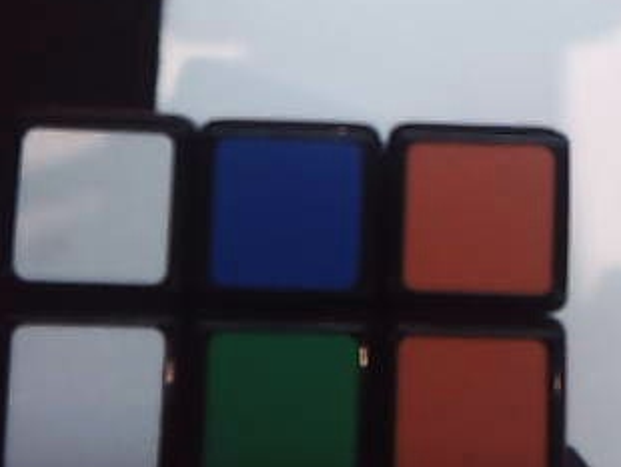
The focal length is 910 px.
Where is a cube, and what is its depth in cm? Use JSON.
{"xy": [283, 365], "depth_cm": 9.5}
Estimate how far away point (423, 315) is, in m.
0.096
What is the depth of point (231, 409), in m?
0.094
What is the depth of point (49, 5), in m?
0.151
